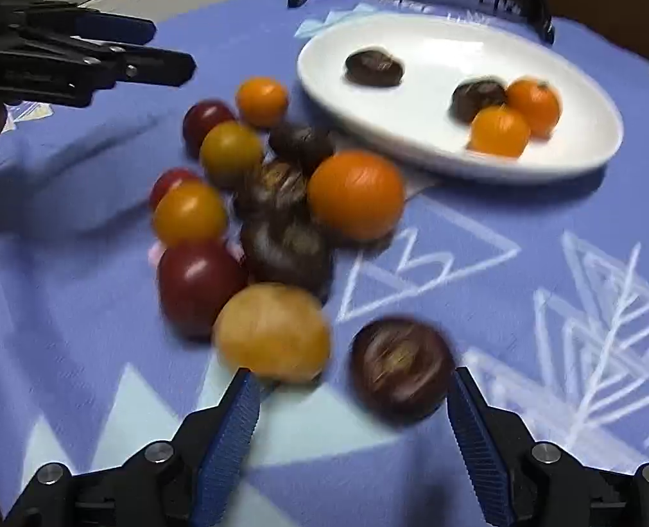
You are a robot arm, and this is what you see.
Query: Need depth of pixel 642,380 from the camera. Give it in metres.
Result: 0.136 m.
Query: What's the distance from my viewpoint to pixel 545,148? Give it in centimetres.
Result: 23.9 cm.
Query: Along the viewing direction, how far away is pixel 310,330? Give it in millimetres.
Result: 130 mm.
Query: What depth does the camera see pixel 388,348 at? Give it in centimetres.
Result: 14.0 cm.
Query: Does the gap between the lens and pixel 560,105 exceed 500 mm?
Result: Nope.
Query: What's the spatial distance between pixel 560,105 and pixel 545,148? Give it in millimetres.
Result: 35 mm.
